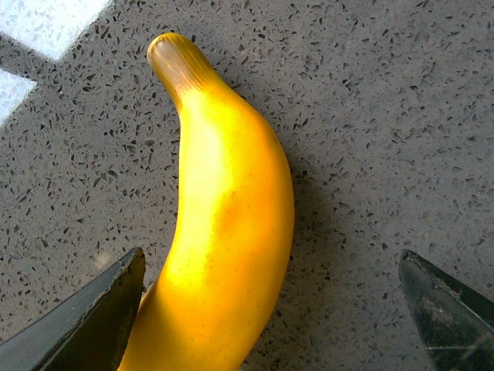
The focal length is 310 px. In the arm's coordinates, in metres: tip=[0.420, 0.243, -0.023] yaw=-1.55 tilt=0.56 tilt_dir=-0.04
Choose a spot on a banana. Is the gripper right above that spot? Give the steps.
Banana: at (206, 309)
Spot straight below the gripper: (271, 258)
Offset right in the picture: about -0.020 m
Offset up in the picture: about -0.013 m
Picture right, in the arm's axes = (cos(yaw), sin(yaw)) = (cos(-1.55), sin(-1.55)) = (0.021, -1.000)
Picture up, in the arm's axes = (-sin(yaw), cos(yaw)) = (1.000, 0.021)
Move = offset right * picture right + offset up * picture up = -0.020 * (0.021, -1.000) + (-0.013) * (1.000, 0.021) = (-0.013, 0.020) m
Goal = tip + move = (0.420, 0.243) + (-0.013, 0.020) = (0.407, 0.263) m
Length of the move = sqrt((-0.013)^2 + 0.020^2) = 0.024 m
Lined up (within 0.02 m)? 0.024 >= 0.02, so no
